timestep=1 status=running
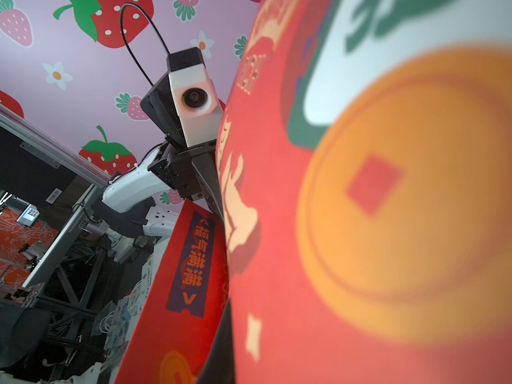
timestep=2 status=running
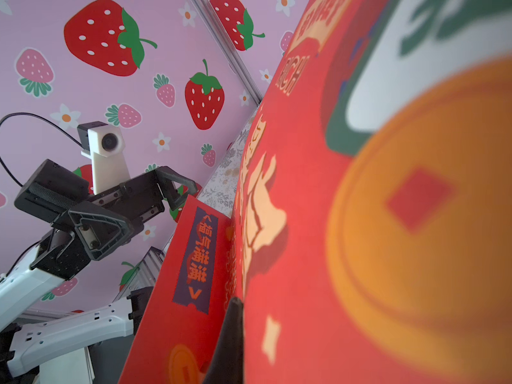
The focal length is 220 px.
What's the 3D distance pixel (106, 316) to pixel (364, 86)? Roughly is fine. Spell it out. Fifty-nine centimetres.
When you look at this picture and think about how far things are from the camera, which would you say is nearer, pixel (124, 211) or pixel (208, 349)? Pixel (208, 349).
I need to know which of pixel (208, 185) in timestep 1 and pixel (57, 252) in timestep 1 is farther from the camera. Pixel (57, 252) in timestep 1.
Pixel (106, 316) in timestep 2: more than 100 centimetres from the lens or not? No.
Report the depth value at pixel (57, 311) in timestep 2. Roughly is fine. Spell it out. Sixty-five centimetres.
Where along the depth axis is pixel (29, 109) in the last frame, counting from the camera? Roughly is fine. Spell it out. Forty-nine centimetres.
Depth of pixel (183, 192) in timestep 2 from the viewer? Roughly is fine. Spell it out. Thirty-one centimetres.
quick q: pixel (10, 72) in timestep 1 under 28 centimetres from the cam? No.
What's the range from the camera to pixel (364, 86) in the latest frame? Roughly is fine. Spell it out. Six centimetres.
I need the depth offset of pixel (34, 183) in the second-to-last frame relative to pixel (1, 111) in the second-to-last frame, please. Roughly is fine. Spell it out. Fifteen centimetres.
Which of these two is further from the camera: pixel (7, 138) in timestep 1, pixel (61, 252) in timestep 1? Pixel (61, 252) in timestep 1.
